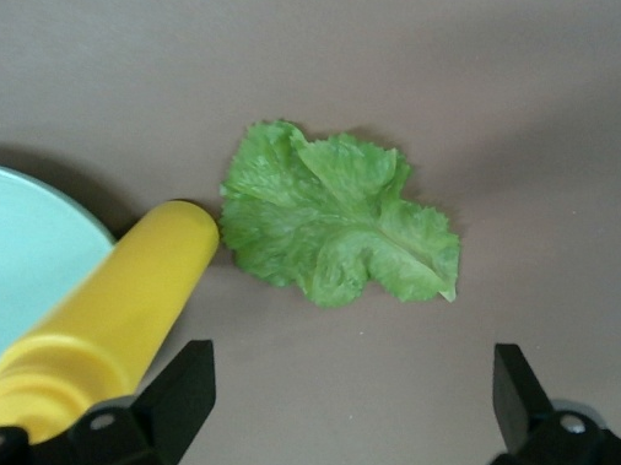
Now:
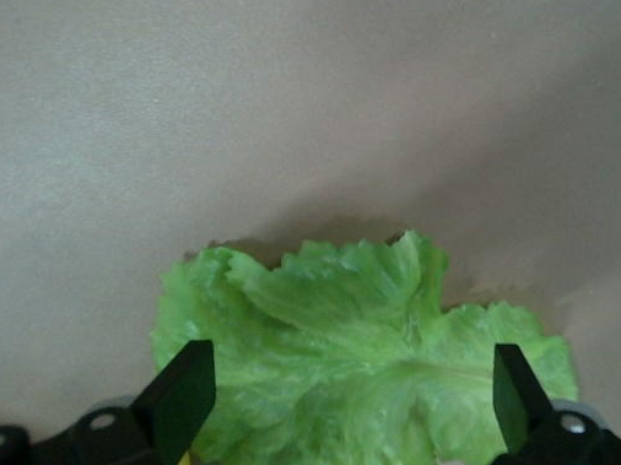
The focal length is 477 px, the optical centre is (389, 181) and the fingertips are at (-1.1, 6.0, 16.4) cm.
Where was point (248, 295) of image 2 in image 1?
[300, 151]
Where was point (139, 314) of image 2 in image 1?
[223, 146]
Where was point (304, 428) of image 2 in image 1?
[295, 246]
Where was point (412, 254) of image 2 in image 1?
[394, 161]
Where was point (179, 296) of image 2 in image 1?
[256, 141]
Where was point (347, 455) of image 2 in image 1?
[315, 270]
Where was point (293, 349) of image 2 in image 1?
[307, 195]
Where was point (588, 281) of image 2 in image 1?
[483, 214]
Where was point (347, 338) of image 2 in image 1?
[343, 196]
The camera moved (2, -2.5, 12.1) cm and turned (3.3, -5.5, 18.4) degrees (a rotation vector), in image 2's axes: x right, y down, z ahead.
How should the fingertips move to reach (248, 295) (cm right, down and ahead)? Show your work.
Match in image 1: (300, 151)
Lens distortion: small
With the camera's turn undone = (300, 151) rotated by (-3.3, 5.5, -18.4) degrees = (345, 200)
Disparity in x = 345 - 248 = 97 px
Pixels from centre = 345 - 389 = -44 px
Depth = (focal length · move right - pixels from centre · move ahead) / disparity = (477 · 2 - (-44) · 12.1) / 97 = (954 - (-532.4)) / 97 = 1486.4 / 97 = 15.3 cm
Right of the camera = (x - centre x) · depth / focal length = (248 - 389) · 15.3 / 477 = -4.5 cm
Down from the camera = (y - centre y) · depth / focal length = (295 - 181) · 15.3 / 477 = 3.7 cm
From the fingertips = (right, down, depth) - fingertips = (-4.5, 3.7, 15.3) - (-1.1, 6.0, 16.4) = (-3.4, -2.3, -1.1) cm
Between the fingers? no
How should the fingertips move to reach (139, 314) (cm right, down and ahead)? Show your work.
Match in image 1: (223, 146)
Lens distortion: small
With the camera's turn undone = (223, 146) rotated by (-3.3, 5.5, -18.4) degrees = (274, 219)
Disparity in x = 274 - 139 = 135 px
Pixels from centre = 274 - 389 = -115 px
Depth = (focal length · move right - pixels from centre · move ahead) / disparity = (477 · 2 - (-115) · 12.1) / 135 = (954 - (-1391.5)) / 135 = 2345.5 / 135 = 17.4 cm
Right of the camera ≈ -9.3 cm
Down from the camera ≈ 4.9 cm
From the fingertips = (right, down, depth) - fingertips = (-9.3, 4.9, 17.4) - (-1.1, 6.0, 16.4) = (-8.2, -1.1, 1.0) cm
Between the fingers? no
